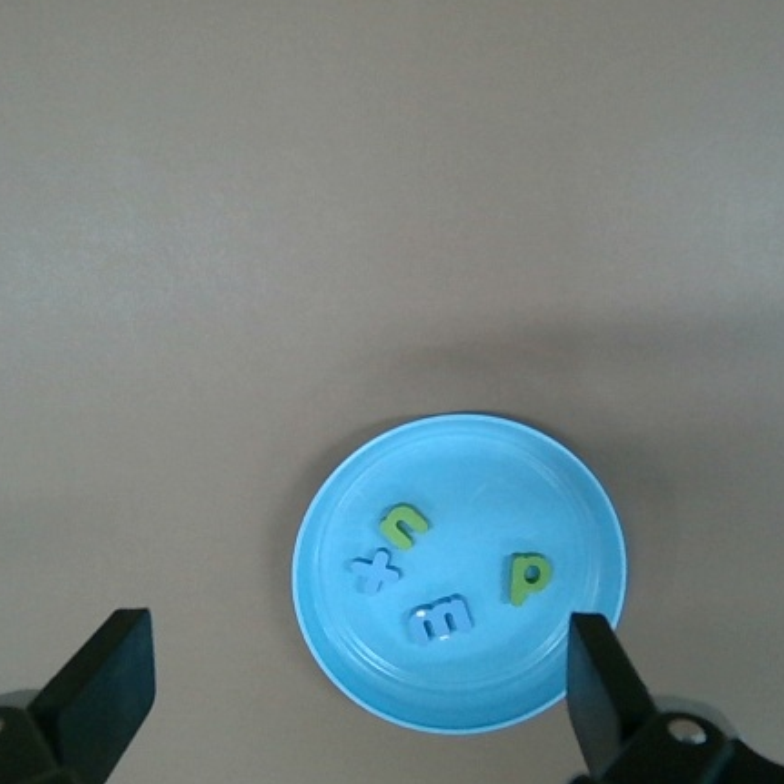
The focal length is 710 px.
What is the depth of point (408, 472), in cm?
43.2
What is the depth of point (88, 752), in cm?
12.2
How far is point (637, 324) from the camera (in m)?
0.432
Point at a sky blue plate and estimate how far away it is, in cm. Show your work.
Location: (457, 537)
Edges: (360, 702), (552, 440)
Apparent size = √((552 − 360)² + (702 − 440)²) = 325 px
True size ≈ 19.9 cm
Distance from the camera = focal length × true size / apparent size = 710 × 19.9 / 325 = 43.5 cm
